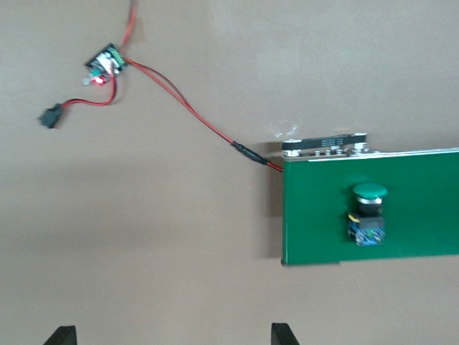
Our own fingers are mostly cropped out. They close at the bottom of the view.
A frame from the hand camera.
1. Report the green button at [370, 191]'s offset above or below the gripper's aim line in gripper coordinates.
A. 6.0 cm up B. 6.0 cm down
A. 6.0 cm up
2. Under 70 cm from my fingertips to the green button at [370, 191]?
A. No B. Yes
B. Yes
